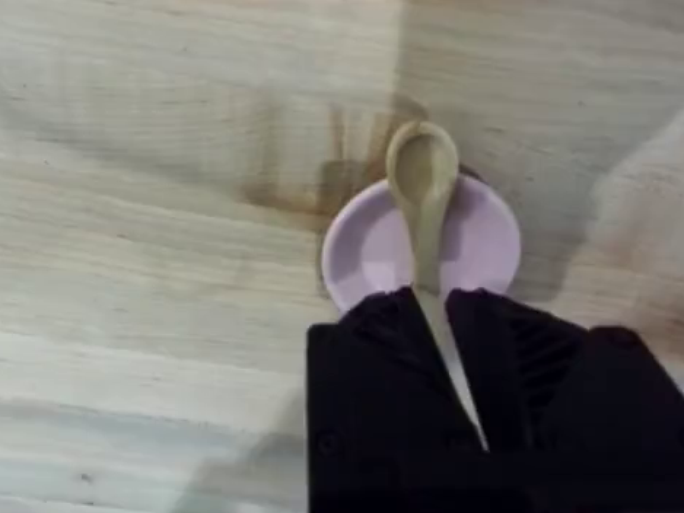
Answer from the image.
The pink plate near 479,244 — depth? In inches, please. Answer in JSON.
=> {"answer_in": 8.6}
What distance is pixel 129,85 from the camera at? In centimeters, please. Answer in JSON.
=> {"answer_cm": 18.5}
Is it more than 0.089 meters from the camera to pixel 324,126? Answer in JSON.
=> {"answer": true}
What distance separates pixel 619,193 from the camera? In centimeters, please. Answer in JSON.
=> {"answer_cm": 21.7}
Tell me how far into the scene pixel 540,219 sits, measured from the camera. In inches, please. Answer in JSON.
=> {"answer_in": 8.7}
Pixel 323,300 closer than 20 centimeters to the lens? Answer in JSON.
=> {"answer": false}
